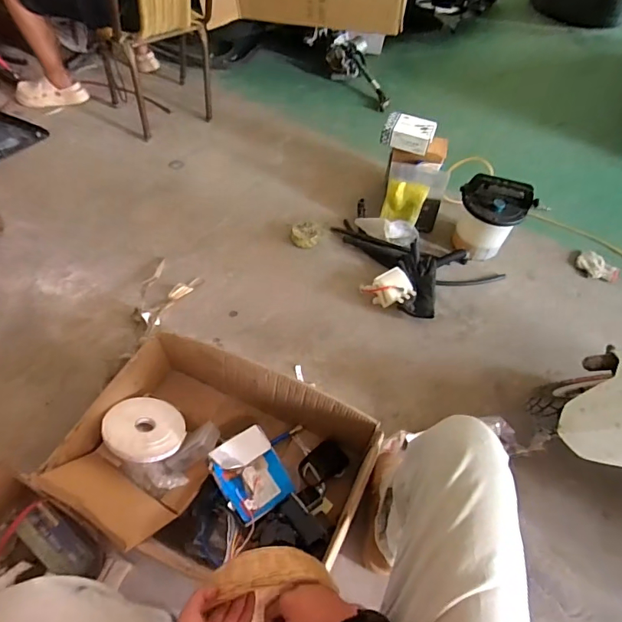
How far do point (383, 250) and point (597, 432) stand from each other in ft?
2.453

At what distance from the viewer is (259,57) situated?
6.922 ft

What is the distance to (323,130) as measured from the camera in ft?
5.914

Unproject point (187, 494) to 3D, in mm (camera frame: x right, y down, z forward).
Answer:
(-252, 374, 895)

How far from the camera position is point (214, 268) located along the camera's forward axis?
133.3 cm

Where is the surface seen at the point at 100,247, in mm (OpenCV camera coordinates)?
(-656, -200, 1371)

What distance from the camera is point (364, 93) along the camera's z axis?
77.44 inches

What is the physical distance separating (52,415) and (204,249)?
620 mm

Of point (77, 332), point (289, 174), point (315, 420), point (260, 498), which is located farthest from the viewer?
point (289, 174)

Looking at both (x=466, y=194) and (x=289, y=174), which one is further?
(x=289, y=174)

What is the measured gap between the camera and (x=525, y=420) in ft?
3.383

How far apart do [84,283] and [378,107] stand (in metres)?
1.396

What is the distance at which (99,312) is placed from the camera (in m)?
1.227

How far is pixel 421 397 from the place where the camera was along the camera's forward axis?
110.4 cm

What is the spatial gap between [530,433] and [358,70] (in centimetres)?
170.5

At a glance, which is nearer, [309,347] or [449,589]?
[449,589]

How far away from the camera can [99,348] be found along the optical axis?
115.9 centimetres

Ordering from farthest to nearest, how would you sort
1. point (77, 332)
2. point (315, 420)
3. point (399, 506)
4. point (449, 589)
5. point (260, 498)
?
point (77, 332) > point (315, 420) > point (260, 498) > point (399, 506) > point (449, 589)

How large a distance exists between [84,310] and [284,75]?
1472 millimetres

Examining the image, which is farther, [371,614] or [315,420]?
[315,420]

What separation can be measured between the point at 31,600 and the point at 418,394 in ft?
2.818

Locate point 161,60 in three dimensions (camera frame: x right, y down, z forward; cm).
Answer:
(-68.1, -114.1, 199.7)

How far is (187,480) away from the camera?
884 millimetres
